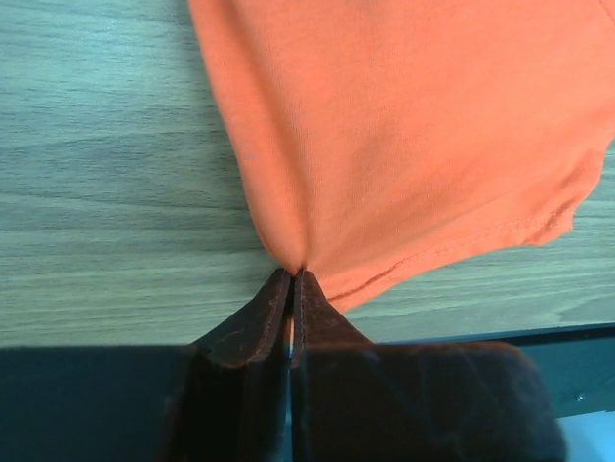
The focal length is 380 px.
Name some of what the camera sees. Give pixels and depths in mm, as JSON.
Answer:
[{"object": "orange cloth", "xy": [414, 132], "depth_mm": 138}]

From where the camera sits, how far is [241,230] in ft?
0.50

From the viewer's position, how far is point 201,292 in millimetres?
170

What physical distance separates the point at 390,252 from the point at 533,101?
8.1 cm

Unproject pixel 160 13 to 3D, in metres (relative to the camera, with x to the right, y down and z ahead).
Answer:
(-0.039, -0.058, 0.102)

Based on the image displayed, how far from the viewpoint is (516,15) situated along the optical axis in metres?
0.12

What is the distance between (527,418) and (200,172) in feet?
0.40

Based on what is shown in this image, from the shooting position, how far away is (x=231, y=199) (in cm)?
14.3

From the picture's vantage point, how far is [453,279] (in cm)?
20.1

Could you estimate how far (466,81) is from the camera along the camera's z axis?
13.0cm

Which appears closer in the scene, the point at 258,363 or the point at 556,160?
the point at 258,363

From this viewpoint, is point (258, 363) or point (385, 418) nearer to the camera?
point (385, 418)

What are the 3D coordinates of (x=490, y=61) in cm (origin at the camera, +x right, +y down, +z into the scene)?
(6.2, -5.7, 12.8)

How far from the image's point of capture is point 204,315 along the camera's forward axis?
0.590 ft

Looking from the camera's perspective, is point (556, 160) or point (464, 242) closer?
point (556, 160)

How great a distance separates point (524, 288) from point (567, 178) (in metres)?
0.08

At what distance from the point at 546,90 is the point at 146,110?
0.14m

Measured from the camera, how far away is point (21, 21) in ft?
0.32
